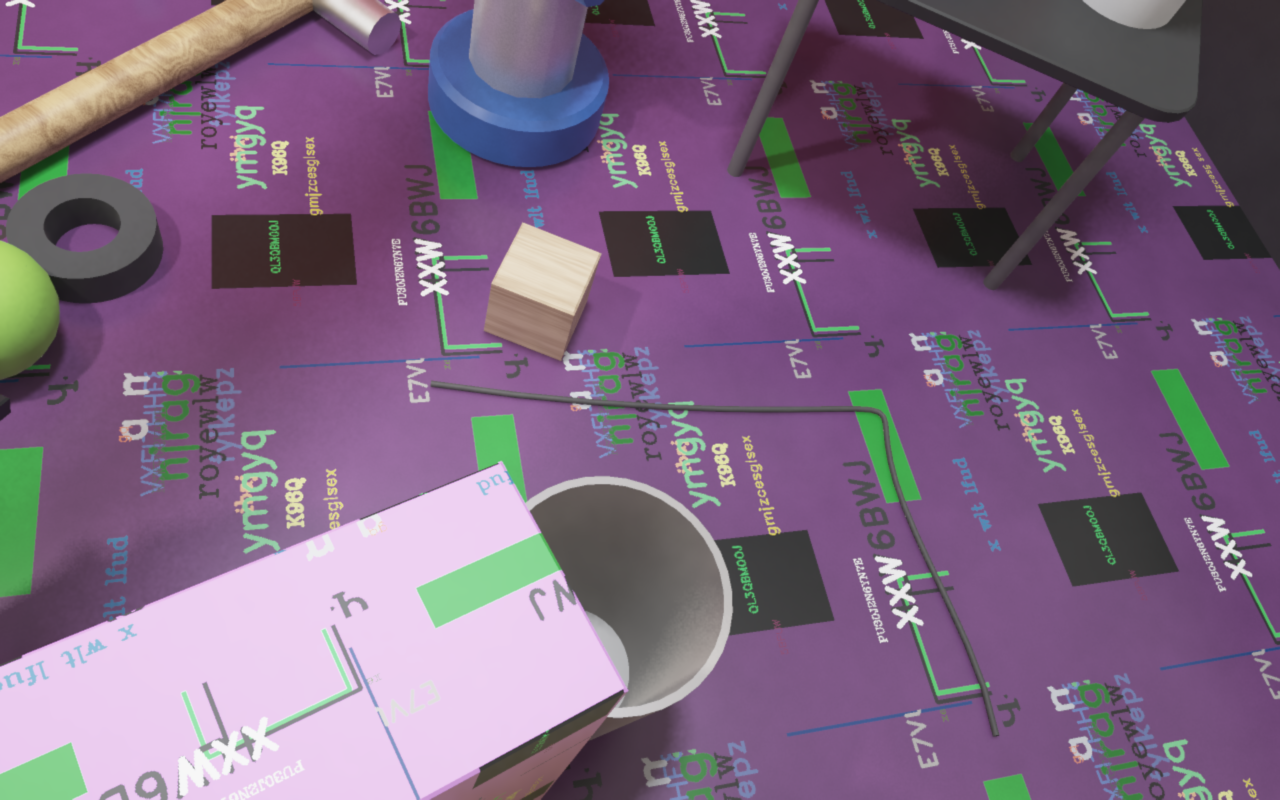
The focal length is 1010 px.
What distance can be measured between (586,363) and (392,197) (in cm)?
14.0

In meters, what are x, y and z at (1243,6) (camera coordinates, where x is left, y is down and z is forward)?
(-0.411, -0.268, 0.685)

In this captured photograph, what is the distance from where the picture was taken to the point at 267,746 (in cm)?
19.2

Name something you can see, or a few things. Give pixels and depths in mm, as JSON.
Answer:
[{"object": "block", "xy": [540, 291], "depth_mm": 475}]

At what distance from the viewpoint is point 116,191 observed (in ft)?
1.57

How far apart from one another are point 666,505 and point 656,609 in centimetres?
5.8

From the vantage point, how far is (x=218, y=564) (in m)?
0.42

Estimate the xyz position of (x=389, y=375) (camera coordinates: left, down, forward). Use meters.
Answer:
(0.120, -0.012, 0.482)

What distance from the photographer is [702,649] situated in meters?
0.35

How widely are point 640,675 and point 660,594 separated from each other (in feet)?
0.14

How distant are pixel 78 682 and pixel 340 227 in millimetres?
362

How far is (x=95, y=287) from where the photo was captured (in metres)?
0.46

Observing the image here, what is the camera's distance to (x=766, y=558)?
1.565 feet

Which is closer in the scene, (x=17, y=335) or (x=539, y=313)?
(x=17, y=335)

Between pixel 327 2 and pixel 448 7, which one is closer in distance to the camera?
pixel 327 2

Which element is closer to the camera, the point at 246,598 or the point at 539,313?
the point at 246,598

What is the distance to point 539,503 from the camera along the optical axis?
355mm

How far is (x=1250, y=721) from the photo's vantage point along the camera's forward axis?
491mm
